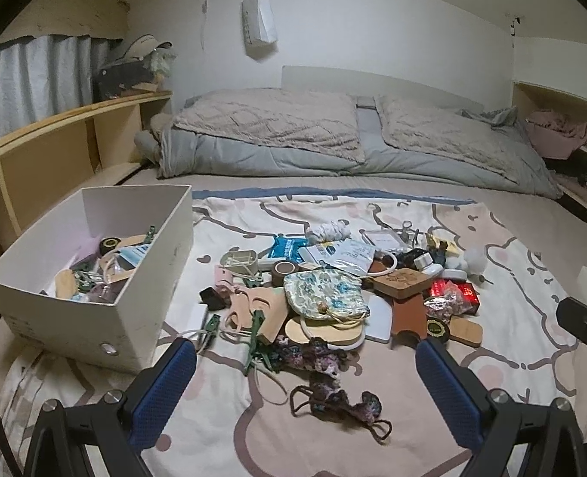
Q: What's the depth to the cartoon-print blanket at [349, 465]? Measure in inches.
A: 6.5 in.
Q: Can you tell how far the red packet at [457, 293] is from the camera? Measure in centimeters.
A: 32.1 cm.
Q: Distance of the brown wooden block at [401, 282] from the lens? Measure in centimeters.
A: 34.5 cm.
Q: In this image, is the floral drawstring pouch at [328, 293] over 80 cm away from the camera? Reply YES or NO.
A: NO.
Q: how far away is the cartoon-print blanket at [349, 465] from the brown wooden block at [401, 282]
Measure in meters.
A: 0.249 m.
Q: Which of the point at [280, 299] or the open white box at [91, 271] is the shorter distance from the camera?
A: The point at [280, 299].
